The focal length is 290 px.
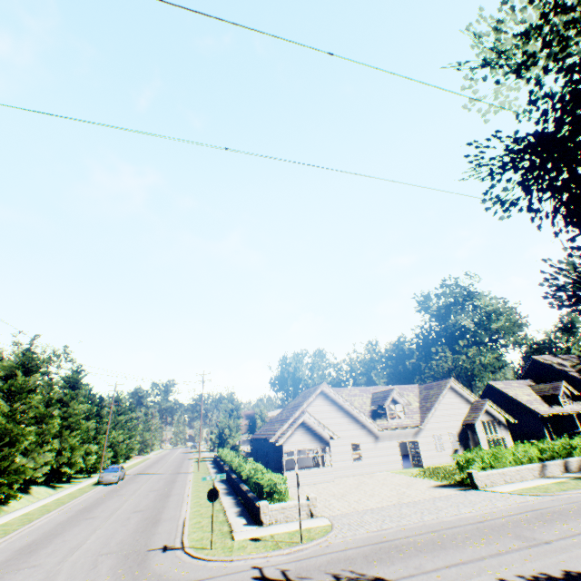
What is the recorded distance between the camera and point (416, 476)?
888 inches

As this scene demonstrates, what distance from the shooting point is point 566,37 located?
242 inches

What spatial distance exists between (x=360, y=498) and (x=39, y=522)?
1981cm

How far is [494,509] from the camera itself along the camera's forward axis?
13.5 meters

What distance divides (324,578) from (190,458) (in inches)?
2235

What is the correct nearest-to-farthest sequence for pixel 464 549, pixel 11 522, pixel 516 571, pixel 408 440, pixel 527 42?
pixel 527 42 → pixel 516 571 → pixel 464 549 → pixel 11 522 → pixel 408 440

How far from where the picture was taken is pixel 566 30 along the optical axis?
6078 mm

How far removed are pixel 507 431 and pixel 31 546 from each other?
38301mm

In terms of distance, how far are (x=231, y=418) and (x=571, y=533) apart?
52.1 m

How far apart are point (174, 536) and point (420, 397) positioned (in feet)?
92.6

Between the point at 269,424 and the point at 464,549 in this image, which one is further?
the point at 269,424

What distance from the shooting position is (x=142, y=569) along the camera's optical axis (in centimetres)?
1025

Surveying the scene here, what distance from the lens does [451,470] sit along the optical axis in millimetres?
23562

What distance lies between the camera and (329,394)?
90.5 feet

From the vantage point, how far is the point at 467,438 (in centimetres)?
2966

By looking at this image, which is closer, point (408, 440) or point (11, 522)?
point (11, 522)

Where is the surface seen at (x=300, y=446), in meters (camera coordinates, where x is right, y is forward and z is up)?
(0.78, 23.86, -12.79)

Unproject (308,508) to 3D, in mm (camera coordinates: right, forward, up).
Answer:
(882, 14477, -10880)

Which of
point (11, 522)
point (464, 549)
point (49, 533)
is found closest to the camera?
point (464, 549)

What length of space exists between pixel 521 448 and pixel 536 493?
211 inches

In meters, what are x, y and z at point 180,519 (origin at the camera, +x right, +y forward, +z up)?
(-6.12, 16.12, -12.72)

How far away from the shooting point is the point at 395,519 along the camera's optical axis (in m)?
13.2

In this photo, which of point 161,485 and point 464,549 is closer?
point 464,549
